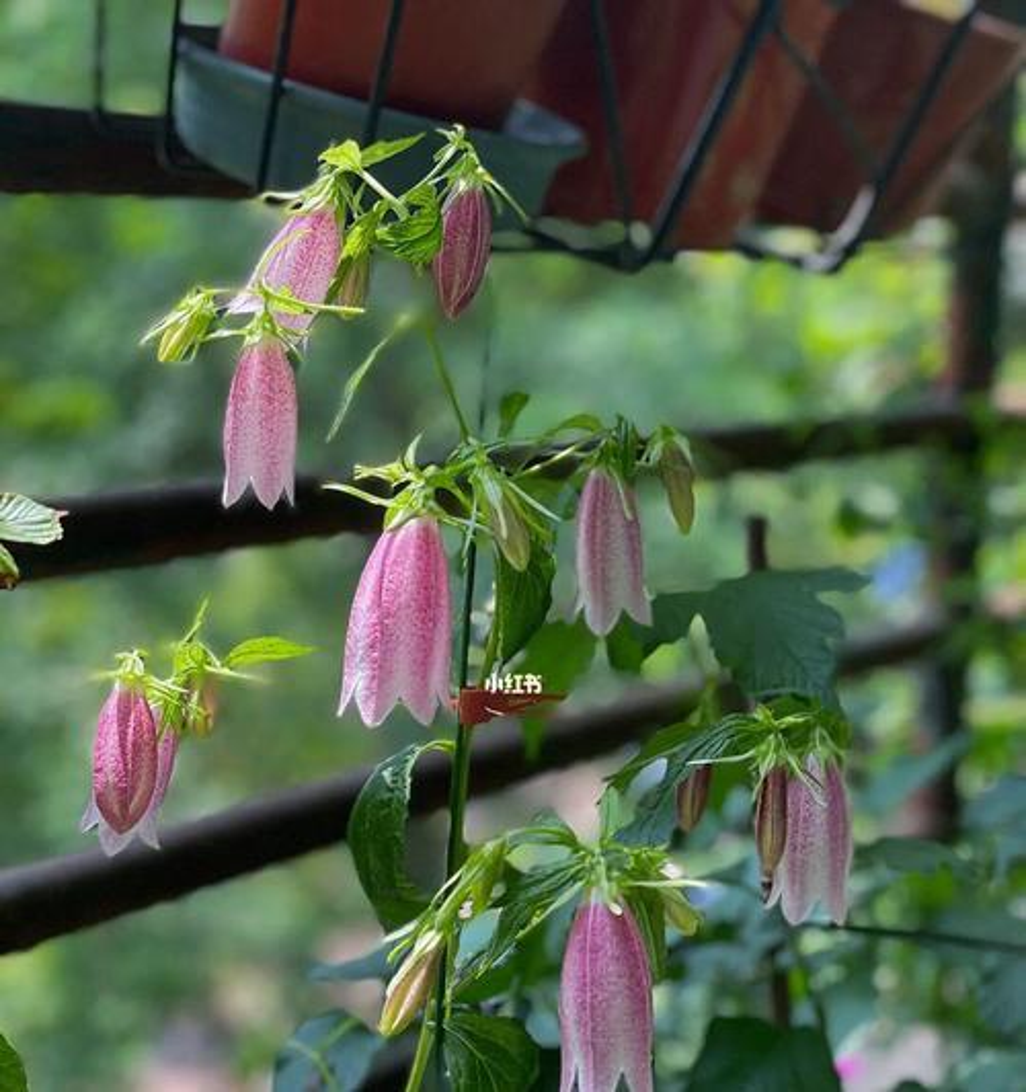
Q: What is the maximum extent of the cluster of buds at column 331, row 288? In millimeters, please. Leave out the unit.
A: 109
Q: Can I get the width of the drooping bell-shaped flower at column 401, row 627? In millimeters, please. Leave out the unit.
A: 25
Q: Guess how far the drooping bell-shaped flower at column 401, row 627 is from the lens. In millimeters, please. Leave out the unit.
A: 635
Q: Give me the direct distance from the green leaf at column 388, row 838 to the cluster of buds at column 331, row 288. In millimeters, please. Leave out the unit.
A: 148
Q: Guess the length of the drooping bell-shaped flower at column 401, row 627. In millimeters, please. Leave out the unit.
A: 52
Q: Determine the distance from the green stem at column 456, row 801 to the drooping bell-shaped flower at column 401, row 627. In millimeters, please. Leave out the unit.
A: 67
Q: Planning a pinch grasp on the green stem at column 456, row 801: how wide is it? In millimeters, please. Leave out the unit.
A: 3
